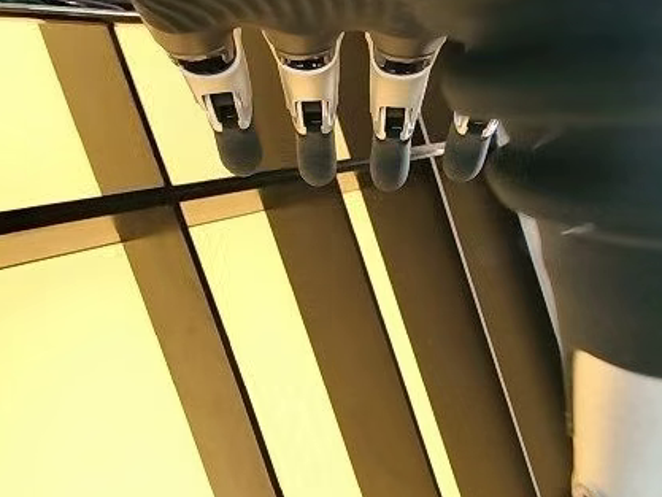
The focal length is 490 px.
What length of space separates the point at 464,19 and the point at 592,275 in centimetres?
3.5

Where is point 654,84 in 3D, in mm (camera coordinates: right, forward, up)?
(32, 50, 16)

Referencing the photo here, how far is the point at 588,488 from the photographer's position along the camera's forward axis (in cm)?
8.2

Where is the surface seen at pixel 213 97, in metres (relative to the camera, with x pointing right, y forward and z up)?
(-0.032, 0.140, 0.041)

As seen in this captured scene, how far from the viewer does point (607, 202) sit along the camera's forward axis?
5.8 centimetres

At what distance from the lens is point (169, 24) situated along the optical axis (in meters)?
0.09

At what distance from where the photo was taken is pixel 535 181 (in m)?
0.06

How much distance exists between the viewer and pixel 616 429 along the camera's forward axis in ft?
0.24

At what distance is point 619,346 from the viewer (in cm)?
6.6

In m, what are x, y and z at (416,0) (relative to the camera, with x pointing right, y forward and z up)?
(0.011, 0.064, 0.030)

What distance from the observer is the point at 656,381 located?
65 mm

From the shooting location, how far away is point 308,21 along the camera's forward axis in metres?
0.08

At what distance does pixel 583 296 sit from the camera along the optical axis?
0.07m
